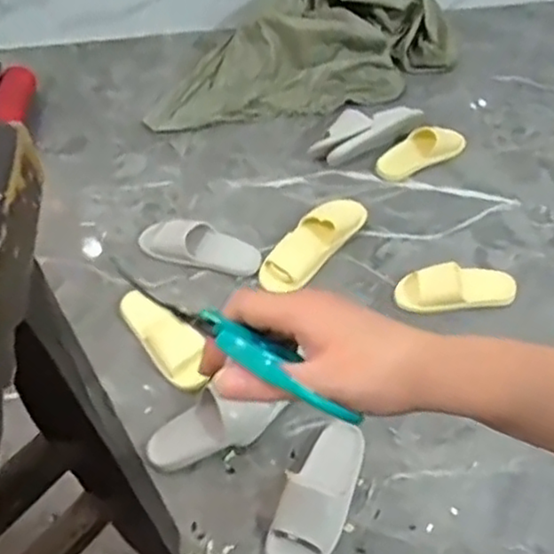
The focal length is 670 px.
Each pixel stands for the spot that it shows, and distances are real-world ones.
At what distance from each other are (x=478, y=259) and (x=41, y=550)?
112.4cm

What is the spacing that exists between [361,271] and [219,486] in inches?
22.34

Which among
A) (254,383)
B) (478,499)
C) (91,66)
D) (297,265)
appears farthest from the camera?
(91,66)

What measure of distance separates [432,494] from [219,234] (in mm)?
716

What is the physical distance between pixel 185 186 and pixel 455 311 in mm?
723

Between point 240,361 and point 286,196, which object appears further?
point 286,196

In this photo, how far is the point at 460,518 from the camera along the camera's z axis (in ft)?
3.745

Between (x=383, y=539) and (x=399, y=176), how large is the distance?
0.877m

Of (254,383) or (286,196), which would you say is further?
(286,196)

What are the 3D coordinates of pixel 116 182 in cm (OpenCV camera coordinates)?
(-38.9, -22.9, 167.9)

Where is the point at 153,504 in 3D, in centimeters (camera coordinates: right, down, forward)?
(-16.7, 30.8, 91.0)

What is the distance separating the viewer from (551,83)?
1.906 metres

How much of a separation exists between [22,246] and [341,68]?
4.890 feet

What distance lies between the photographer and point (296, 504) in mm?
1135

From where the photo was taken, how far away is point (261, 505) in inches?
47.38

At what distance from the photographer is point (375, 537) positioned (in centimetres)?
115.7

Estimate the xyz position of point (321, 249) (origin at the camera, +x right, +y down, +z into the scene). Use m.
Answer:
(0.099, -0.059, 1.475)

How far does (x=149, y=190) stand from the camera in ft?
5.482

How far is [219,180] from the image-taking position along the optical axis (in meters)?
1.699

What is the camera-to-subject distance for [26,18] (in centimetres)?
200.4

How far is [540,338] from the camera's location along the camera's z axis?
4.743 ft

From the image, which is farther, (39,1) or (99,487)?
(39,1)

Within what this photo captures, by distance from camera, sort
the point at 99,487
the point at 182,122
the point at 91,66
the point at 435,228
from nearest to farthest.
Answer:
the point at 99,487, the point at 435,228, the point at 182,122, the point at 91,66
